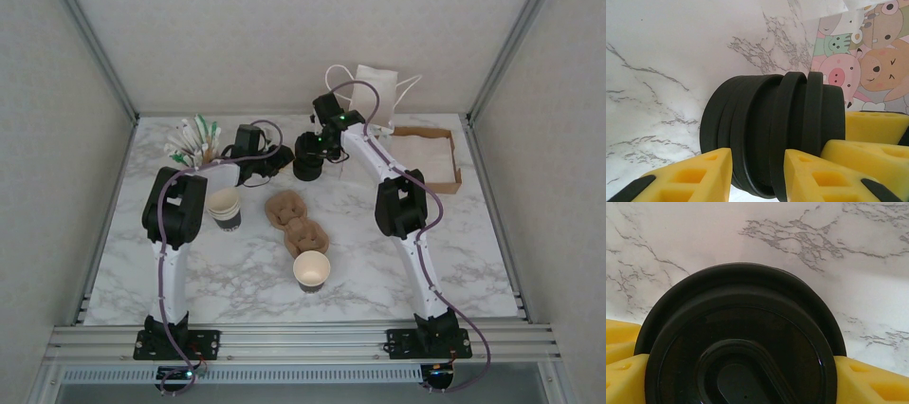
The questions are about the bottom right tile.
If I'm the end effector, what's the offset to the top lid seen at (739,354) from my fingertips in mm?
0 millimetres to the left, then 13 millimetres up, then 6 millimetres back
